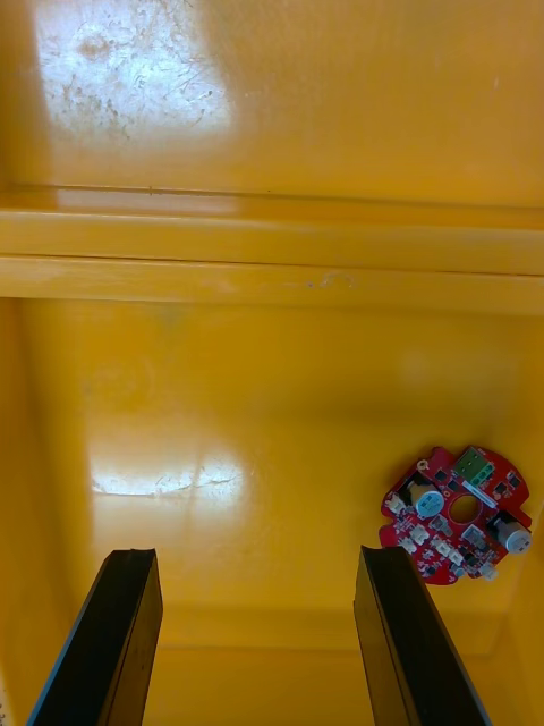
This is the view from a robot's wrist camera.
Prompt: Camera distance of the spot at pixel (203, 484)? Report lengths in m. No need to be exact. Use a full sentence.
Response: The range from the camera to the spot at pixel (203, 484) is 0.26 m.

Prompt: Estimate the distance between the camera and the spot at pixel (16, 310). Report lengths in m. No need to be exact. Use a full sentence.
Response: The range from the camera to the spot at pixel (16, 310) is 0.22 m.

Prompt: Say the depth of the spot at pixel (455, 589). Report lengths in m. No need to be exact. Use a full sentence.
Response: Looking through the camera, the spot at pixel (455, 589) is about 0.29 m away.

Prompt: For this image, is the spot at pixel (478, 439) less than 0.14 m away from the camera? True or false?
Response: False

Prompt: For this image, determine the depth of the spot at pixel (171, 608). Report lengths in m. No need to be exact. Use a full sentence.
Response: Along the camera's viewing axis, the spot at pixel (171, 608) is 0.30 m out.

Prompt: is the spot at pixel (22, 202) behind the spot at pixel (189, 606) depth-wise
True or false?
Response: False

